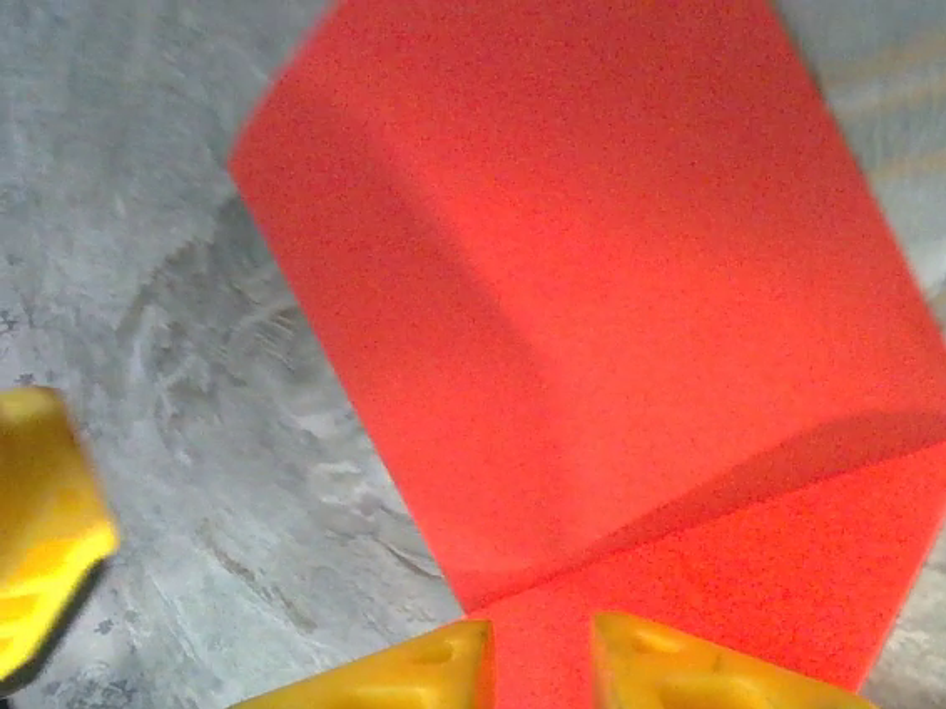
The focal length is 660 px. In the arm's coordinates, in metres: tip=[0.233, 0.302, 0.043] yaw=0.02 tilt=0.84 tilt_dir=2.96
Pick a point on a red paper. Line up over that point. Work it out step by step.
Red paper: pixel (619, 301)
Going straight down, the gripper lands at: (660, 578)
Offset right in the image ≈ -0.009 m
Offset up in the image ≈ 0.046 m
Image right, in the arm's axes = (cos(yaw), sin(yaw)) = (cos(0.02), sin(0.02)) = (1.000, 0.020)
Image up, in the arm's axes = (-sin(yaw), cos(yaw)) = (-0.020, 1.000)
Move = offset right * image right + offset up * image up = -0.009 * (1.000, 0.020) + 0.046 * (-0.020, 1.000) = (-0.010, 0.046) m
New position = tip + move = (0.233, 0.302) + (-0.010, 0.046) = (0.223, 0.348) m
Length of the move = sqrt((-0.010)^2 + 0.046^2) = 0.047 m
Lined up already (within 0.02 m)? 0.047 >= 0.02, so no
